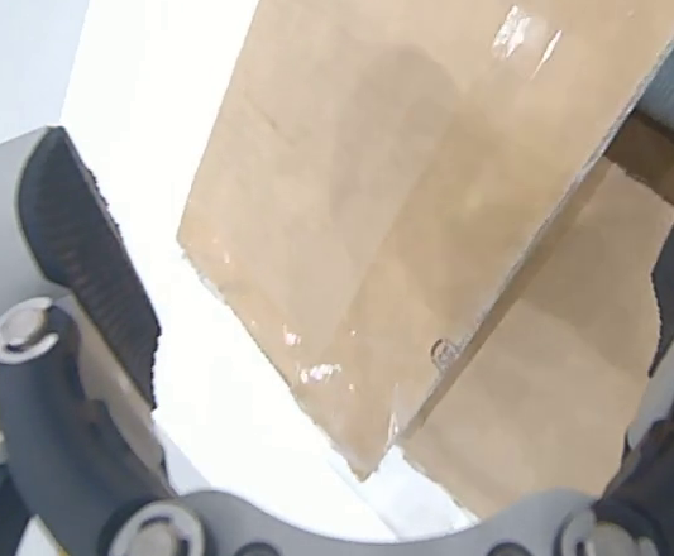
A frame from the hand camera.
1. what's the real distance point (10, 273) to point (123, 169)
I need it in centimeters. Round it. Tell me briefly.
approx 46 centimetres
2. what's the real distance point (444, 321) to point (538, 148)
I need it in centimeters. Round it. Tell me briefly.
approx 5 centimetres
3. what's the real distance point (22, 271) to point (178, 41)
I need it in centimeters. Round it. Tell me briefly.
approx 39 centimetres
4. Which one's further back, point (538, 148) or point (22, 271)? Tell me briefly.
Point (538, 148), it's more distant.
